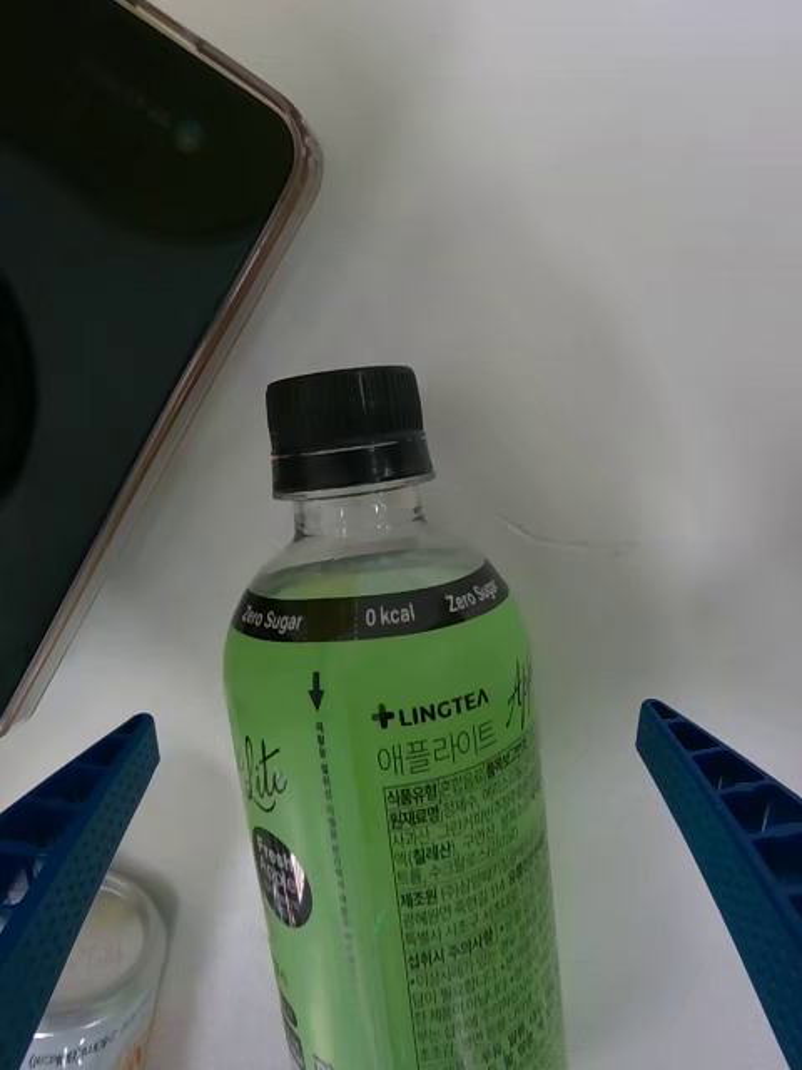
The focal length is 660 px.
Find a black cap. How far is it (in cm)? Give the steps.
Location: (345, 430)
Endpoints: (271, 441), (421, 423)
Size in pixels = √((421 - 271)² + (441 - 423)²) = 151 px
Real size ≈ 2.8 cm
Distance from the camera = focal length × real size / size in pixels = 660 × 2.8 / 151 = 12.2 cm
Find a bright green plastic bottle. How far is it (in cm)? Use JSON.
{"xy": [393, 801], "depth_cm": 11.0}
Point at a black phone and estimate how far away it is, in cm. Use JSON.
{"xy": [99, 286], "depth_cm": 13.0}
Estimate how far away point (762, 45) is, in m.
0.13
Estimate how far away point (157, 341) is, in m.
0.13
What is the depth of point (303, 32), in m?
0.15
